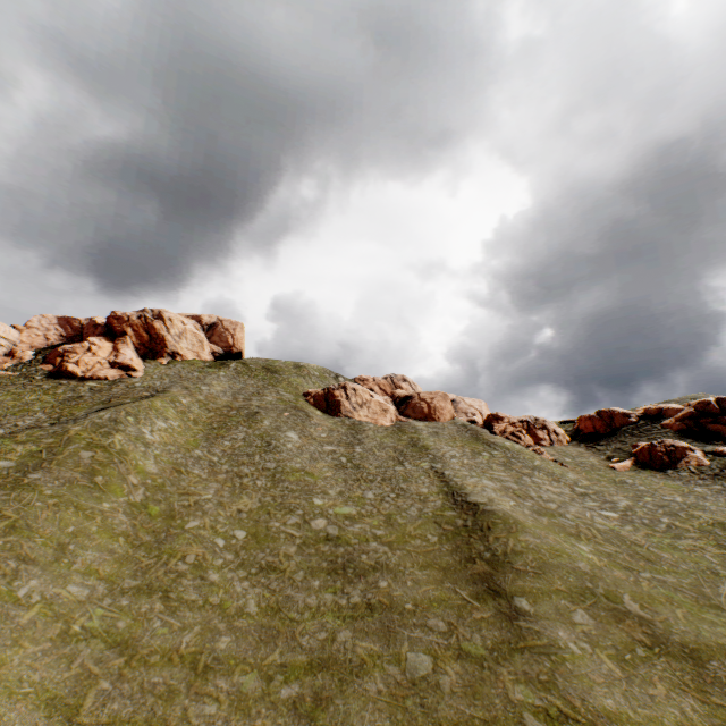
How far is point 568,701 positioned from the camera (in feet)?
44.9

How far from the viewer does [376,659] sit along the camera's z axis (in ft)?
53.0

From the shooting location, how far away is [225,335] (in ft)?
262

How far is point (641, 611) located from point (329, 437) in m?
34.2

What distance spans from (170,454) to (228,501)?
9.14 meters

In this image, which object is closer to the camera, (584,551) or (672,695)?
(672,695)

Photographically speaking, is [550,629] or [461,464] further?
[461,464]

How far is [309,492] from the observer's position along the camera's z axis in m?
32.0

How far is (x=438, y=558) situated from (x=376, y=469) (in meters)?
15.2

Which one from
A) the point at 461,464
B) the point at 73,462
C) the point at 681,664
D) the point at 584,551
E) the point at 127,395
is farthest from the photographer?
the point at 127,395

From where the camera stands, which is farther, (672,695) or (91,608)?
(91,608)

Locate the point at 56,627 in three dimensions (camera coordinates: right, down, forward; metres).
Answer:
(-13.41, 11.58, 15.87)

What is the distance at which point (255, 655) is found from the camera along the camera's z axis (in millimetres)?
16516

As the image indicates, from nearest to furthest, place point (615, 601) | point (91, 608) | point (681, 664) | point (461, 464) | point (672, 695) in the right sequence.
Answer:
1. point (672, 695)
2. point (681, 664)
3. point (91, 608)
4. point (615, 601)
5. point (461, 464)

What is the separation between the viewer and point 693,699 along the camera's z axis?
14.2 m

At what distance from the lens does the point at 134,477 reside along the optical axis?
2862 cm

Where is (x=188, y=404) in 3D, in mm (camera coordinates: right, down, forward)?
(-23145, 5504, 48250)

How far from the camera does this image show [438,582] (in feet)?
68.9

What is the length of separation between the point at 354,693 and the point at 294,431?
107 feet

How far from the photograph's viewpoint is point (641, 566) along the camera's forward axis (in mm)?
22984

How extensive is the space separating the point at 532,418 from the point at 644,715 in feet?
158

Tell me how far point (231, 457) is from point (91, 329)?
162 feet

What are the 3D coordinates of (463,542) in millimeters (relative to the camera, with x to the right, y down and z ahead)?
(6832, 12236, 24703)
